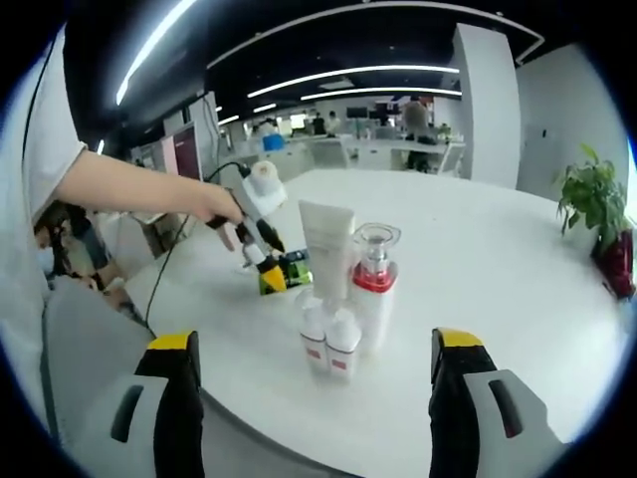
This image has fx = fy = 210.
Query: Distance, the surface at column 311, row 95 to the surface at column 406, row 91, in feet? Answer in JSON.
Result: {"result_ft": 7.5}
Query: How far does the camera sit from the surface at column 472, row 193, in feet? Answer in JSON.
Result: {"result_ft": 2.3}
Query: From the camera, how far is the surface at column 433, row 119, in feet? Answer in JSON.
Result: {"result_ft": 12.1}
Query: How far is the surface at column 430, row 277 from me, looking through this camera, in feet? Answer in JSON.
Result: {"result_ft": 1.1}
